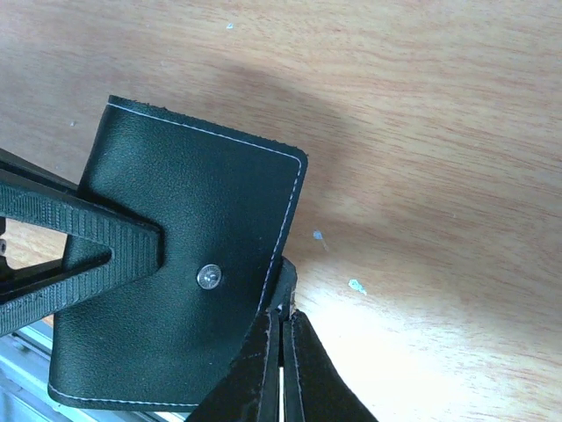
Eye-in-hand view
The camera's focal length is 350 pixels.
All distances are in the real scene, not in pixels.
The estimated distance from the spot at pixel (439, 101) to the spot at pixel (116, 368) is 0.167 meters.
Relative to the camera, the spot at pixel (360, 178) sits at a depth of 0.161 meters.
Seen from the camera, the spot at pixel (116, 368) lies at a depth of 0.120 meters.
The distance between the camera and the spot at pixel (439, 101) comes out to 0.151 meters.
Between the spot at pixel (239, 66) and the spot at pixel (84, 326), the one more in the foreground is the spot at pixel (84, 326).
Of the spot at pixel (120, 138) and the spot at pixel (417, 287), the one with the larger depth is the spot at pixel (417, 287).
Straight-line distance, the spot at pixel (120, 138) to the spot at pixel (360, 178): 0.102 meters.
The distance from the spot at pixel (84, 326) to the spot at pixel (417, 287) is 0.133 meters.
